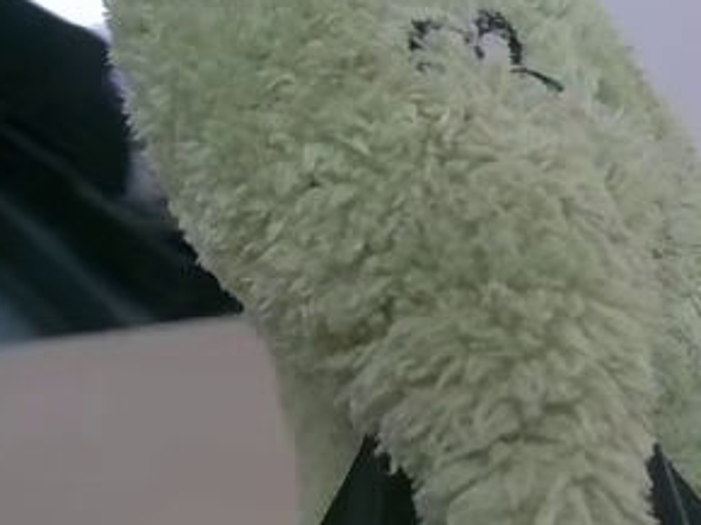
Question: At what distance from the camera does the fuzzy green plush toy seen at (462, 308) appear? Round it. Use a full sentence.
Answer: In this image, the depth of the fuzzy green plush toy seen at (462, 308) is roughly 7 cm.

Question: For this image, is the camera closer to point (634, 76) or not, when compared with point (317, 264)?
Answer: no

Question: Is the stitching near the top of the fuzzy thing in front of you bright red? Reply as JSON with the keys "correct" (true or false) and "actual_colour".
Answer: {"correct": false, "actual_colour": "black"}

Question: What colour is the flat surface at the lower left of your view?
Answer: Pale pinkish beige

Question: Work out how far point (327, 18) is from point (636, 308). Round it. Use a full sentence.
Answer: Measured in 3D, the distance from point (327, 18) to point (636, 308) is 4 cm.

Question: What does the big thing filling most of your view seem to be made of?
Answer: Soft, fluffy plush fabric

